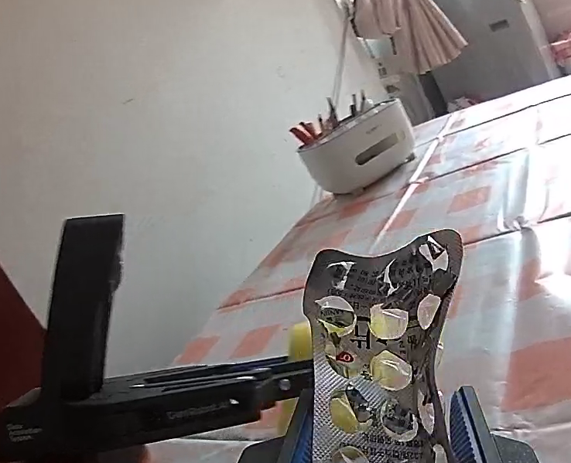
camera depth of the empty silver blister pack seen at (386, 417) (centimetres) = 11
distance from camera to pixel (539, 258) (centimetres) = 36
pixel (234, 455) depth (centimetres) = 36
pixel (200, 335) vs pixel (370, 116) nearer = pixel (200, 335)
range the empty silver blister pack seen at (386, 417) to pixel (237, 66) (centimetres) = 122
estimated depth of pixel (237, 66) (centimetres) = 121
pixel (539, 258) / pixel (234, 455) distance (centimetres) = 31
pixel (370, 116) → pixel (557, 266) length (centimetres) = 55
